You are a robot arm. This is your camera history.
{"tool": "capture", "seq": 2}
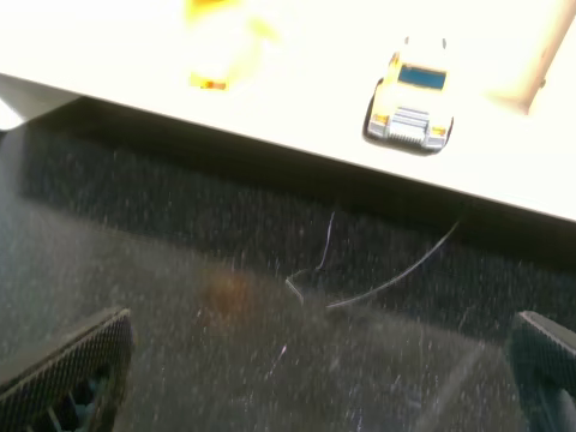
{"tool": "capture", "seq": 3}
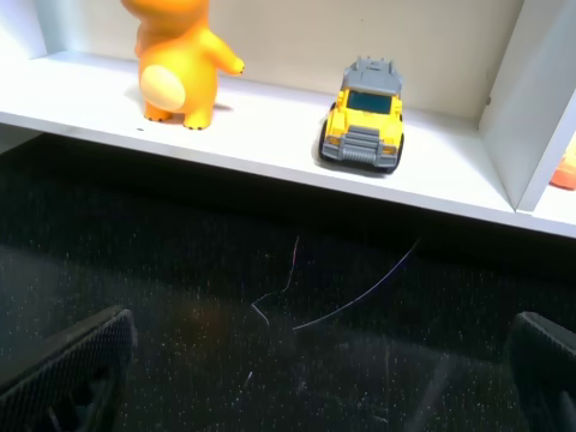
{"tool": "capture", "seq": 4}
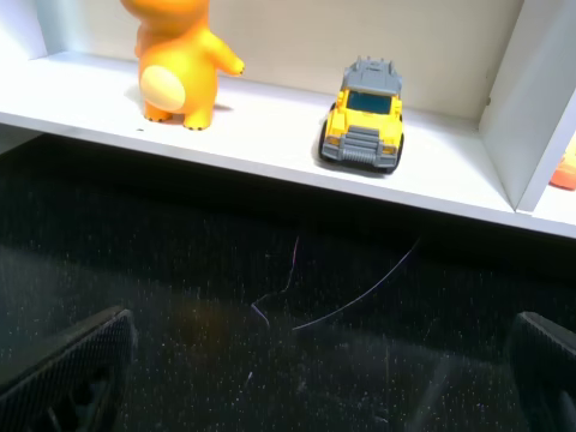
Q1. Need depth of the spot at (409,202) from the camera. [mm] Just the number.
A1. 299

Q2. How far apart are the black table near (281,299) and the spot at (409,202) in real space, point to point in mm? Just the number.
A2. 128

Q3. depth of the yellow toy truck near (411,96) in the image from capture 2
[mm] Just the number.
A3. 269

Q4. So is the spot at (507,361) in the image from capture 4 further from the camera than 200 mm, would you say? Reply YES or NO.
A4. YES

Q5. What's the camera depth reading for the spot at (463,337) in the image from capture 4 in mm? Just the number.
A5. 299

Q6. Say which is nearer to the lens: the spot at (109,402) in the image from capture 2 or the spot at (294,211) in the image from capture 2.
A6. spot at (109,402) in the image from capture 2

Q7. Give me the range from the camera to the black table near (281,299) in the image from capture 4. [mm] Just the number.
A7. 316

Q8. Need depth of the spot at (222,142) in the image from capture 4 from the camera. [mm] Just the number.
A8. 330

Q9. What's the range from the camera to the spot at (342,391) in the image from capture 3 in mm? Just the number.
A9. 253

